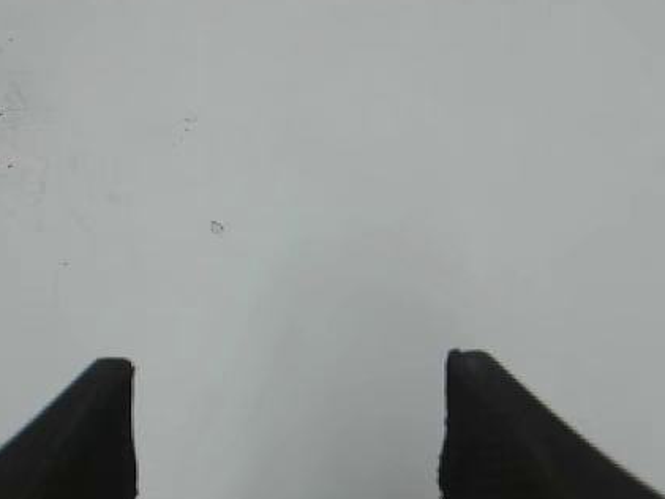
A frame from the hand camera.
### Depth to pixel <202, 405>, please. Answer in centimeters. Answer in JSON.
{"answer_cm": 35.0}

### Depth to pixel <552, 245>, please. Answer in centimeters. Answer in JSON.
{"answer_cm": 42.5}

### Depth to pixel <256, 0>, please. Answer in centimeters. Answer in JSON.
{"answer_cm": 53.0}

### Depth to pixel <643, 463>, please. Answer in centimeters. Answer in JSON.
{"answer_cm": 35.5}

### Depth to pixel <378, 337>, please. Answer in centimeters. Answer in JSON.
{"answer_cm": 38.1}

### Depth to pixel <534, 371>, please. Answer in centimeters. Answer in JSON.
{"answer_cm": 37.7}

